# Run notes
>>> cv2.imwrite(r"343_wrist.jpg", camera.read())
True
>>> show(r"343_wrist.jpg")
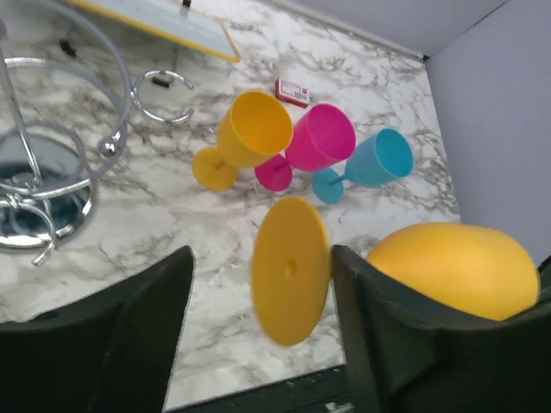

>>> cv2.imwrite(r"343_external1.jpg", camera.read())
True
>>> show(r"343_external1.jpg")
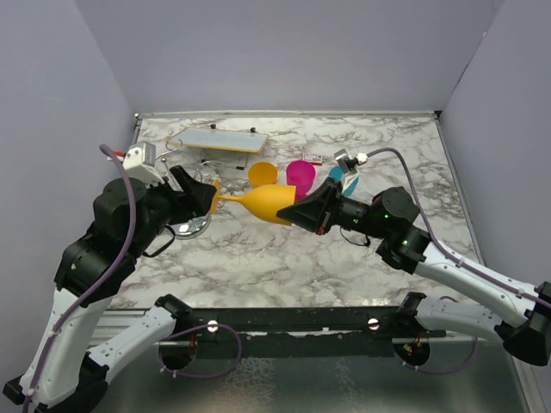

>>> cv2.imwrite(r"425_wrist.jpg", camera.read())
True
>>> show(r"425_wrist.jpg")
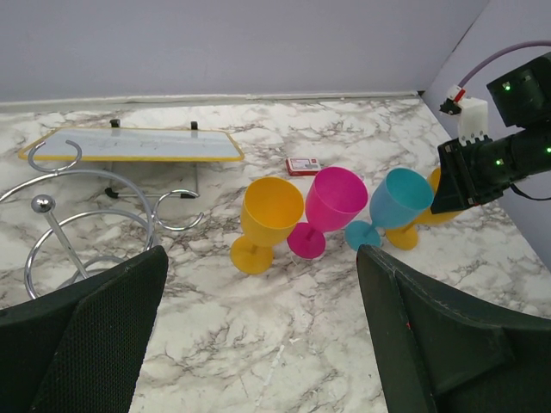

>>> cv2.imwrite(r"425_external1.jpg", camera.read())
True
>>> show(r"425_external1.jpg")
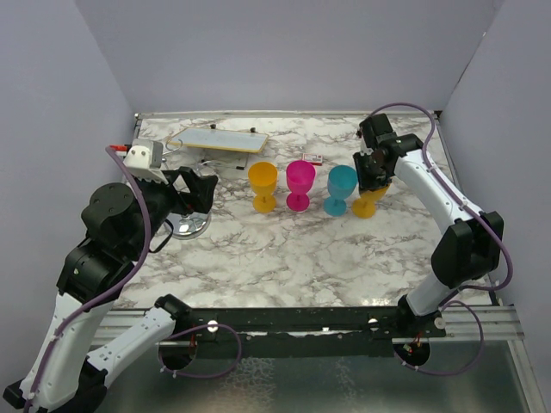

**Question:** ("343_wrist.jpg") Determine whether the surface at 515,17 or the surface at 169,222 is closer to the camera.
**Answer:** surface at 169,222

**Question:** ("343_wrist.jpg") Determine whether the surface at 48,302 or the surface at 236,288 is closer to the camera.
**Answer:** surface at 48,302

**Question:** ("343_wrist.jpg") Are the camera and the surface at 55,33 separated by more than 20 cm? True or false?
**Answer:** True.

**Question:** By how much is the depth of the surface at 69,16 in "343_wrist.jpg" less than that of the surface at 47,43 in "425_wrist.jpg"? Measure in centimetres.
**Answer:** 10

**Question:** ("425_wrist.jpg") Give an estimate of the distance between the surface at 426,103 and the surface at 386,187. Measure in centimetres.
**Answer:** 67

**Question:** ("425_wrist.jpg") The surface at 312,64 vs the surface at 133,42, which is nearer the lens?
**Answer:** surface at 133,42

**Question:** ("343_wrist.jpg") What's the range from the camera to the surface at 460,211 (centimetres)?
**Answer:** 89

